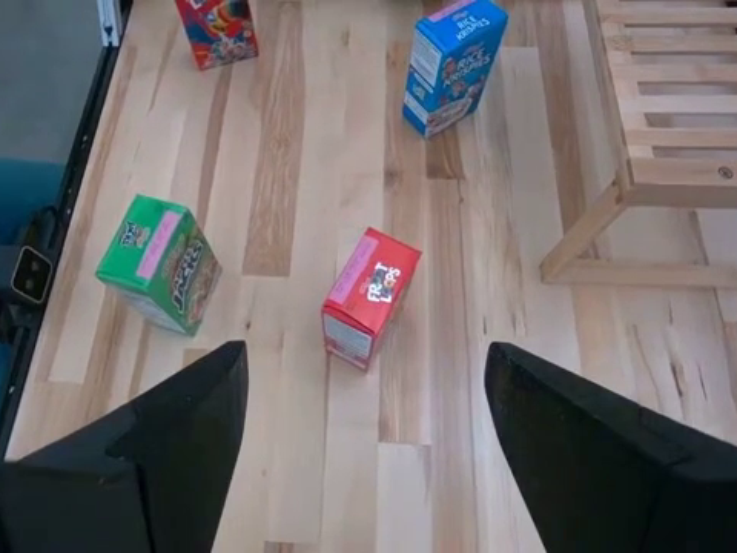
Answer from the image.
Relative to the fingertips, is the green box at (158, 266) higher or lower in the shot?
higher
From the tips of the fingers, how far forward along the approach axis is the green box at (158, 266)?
24.4 centimetres
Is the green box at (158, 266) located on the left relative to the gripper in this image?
yes
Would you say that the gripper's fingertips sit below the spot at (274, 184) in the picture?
yes
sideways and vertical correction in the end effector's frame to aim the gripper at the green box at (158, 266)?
left 13.0 centimetres and down 6.1 centimetres
